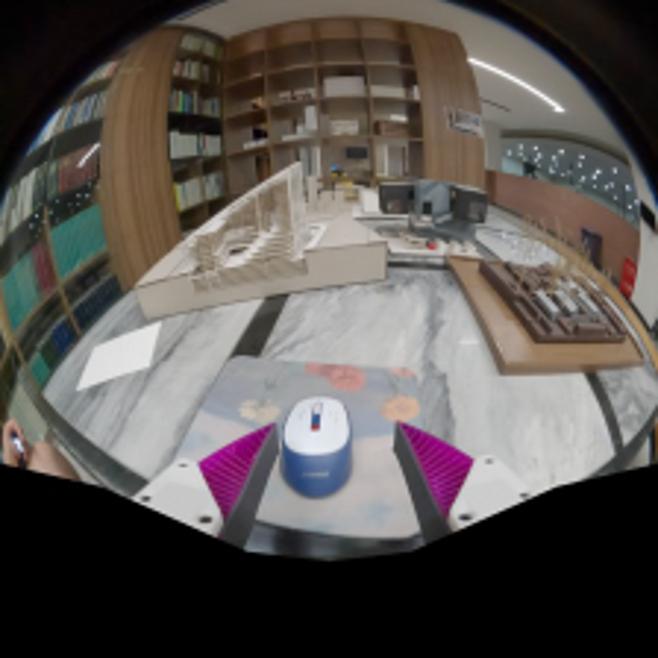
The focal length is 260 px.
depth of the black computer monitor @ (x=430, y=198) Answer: 24.6 in
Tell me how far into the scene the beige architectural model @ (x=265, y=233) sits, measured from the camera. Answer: 19.4 in
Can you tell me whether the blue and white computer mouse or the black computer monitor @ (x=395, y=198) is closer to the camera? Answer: the blue and white computer mouse
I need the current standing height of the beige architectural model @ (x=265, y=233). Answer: 8.8 in
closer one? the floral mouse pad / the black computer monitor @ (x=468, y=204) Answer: the floral mouse pad
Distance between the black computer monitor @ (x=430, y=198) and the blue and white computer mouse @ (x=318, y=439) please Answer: 27.3 in
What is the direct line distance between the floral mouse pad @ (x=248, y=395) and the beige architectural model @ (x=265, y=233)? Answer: 13.4 in
